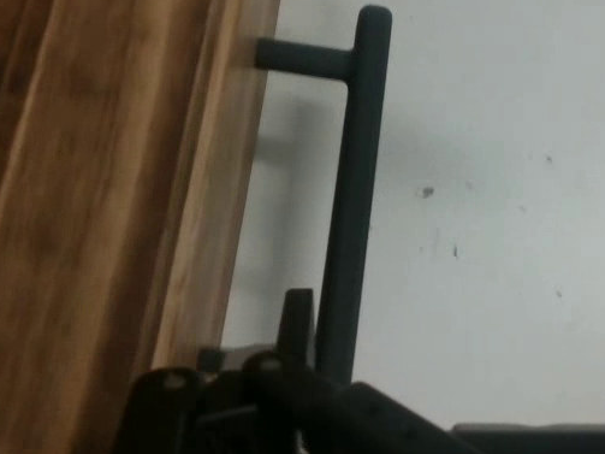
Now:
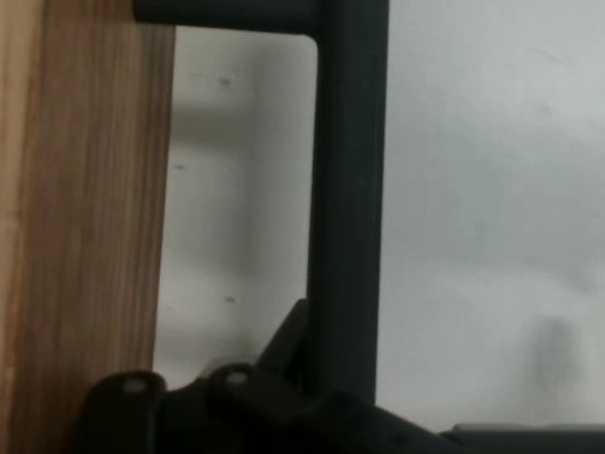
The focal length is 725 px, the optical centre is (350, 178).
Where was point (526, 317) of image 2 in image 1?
out of view
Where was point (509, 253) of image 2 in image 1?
out of view
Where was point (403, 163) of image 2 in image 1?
out of view
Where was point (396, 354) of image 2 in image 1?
out of view
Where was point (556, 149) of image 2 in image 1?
out of view
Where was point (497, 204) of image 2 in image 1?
out of view
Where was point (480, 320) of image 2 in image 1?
out of view
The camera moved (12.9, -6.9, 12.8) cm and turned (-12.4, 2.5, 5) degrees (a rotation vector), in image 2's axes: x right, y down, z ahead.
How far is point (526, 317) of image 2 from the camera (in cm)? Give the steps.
In image 1: out of view, so can't triangulate
Depth ≈ 23.2 cm
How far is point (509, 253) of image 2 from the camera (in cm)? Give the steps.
In image 1: out of view, so can't triangulate
Depth ≈ 23.3 cm
